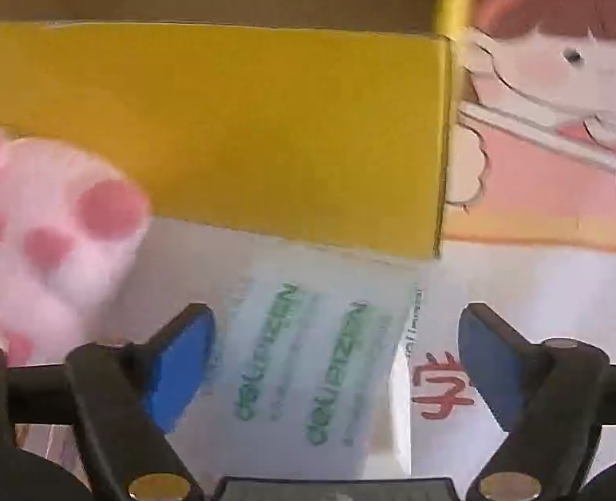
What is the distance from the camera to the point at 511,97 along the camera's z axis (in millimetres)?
282

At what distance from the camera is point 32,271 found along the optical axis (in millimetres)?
199

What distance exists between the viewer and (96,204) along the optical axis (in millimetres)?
205

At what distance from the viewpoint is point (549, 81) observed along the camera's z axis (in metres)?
0.285

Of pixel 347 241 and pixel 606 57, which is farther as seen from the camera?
pixel 606 57

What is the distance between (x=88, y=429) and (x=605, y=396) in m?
0.072

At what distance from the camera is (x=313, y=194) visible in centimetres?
22.1

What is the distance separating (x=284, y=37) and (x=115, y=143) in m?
0.100

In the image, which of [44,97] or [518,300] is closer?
[44,97]

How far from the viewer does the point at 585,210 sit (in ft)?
0.805

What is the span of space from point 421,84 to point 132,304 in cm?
16.1

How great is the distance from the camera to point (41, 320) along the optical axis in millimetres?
197

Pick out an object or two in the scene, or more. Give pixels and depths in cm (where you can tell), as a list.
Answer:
- clear tape roll (321,360)
- yellow box (211,120): 19.4 cm

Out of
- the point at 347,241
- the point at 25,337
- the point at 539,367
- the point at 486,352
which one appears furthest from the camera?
the point at 347,241

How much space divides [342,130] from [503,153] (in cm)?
11.6

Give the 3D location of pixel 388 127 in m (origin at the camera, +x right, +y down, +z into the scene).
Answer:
(0.024, -0.037, 0.177)

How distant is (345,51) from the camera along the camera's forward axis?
0.502 feet

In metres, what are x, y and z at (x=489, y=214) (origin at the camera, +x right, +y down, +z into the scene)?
(0.079, -0.015, 0.252)
